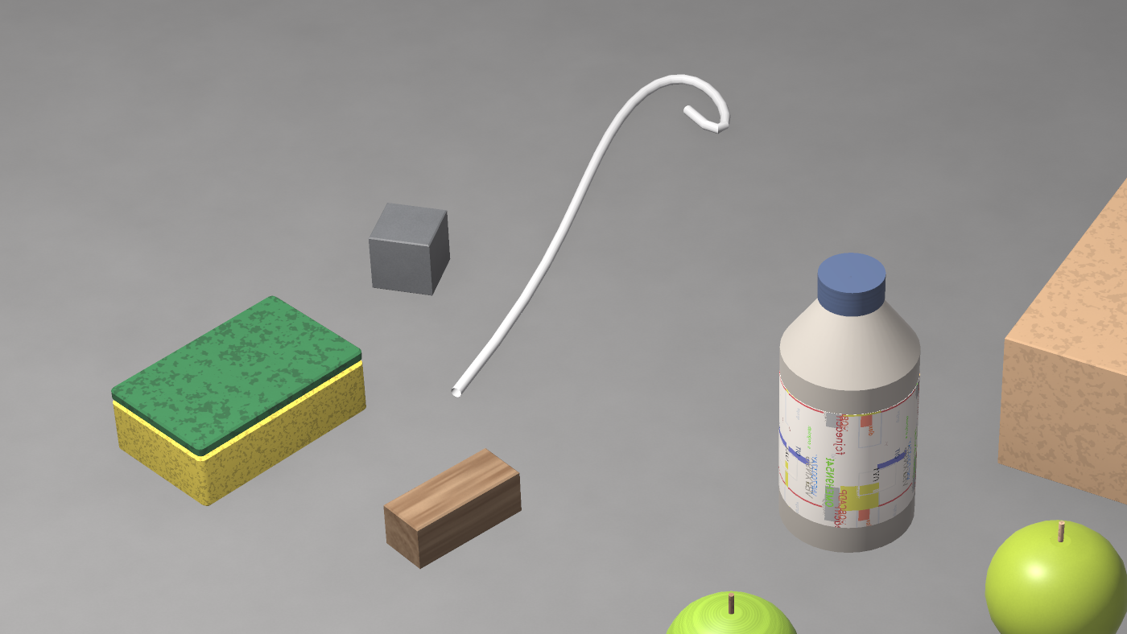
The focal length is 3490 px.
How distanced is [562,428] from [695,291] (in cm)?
12.6

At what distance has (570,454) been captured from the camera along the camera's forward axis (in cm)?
165.8

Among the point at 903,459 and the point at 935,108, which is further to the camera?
the point at 935,108

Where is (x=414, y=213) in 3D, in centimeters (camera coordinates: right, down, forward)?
(-7.5, -5.2, 176.5)

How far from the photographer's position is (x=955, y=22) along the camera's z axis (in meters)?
1.951

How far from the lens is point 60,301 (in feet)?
5.803

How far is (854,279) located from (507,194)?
0.340 metres

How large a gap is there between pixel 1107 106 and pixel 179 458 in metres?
0.564

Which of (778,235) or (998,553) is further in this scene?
(778,235)

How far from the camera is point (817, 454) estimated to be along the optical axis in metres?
1.566

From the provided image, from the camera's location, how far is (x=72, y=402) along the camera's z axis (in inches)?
67.02

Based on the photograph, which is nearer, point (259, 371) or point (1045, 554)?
point (1045, 554)

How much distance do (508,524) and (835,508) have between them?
0.154m

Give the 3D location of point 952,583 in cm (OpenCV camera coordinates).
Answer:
(17.6, 12.1, 157.6)

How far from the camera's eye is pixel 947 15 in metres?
1.956

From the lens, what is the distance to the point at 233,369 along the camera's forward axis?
1.659 metres

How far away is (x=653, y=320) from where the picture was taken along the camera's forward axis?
174.0 centimetres

